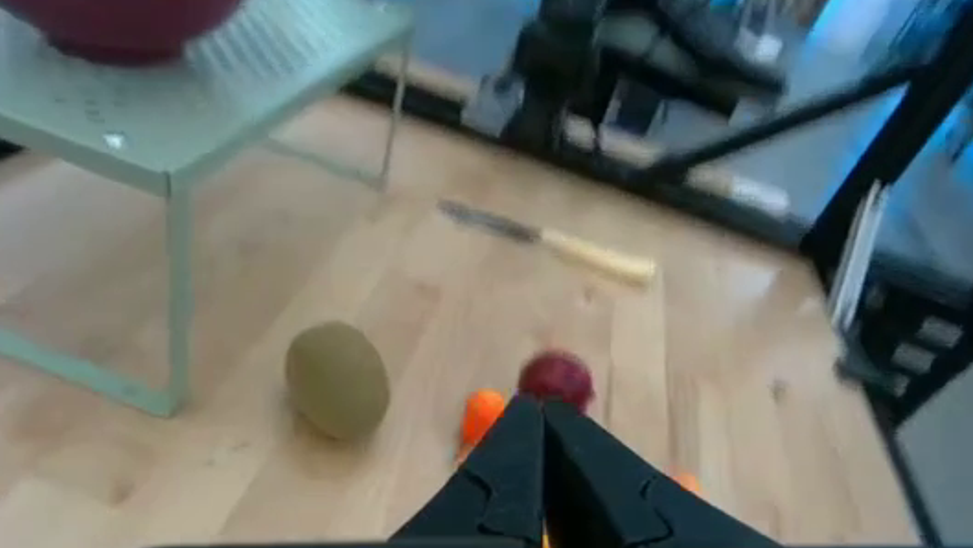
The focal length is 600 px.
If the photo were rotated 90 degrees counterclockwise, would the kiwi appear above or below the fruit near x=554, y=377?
below

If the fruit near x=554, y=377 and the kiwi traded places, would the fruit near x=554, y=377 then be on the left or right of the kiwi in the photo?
left

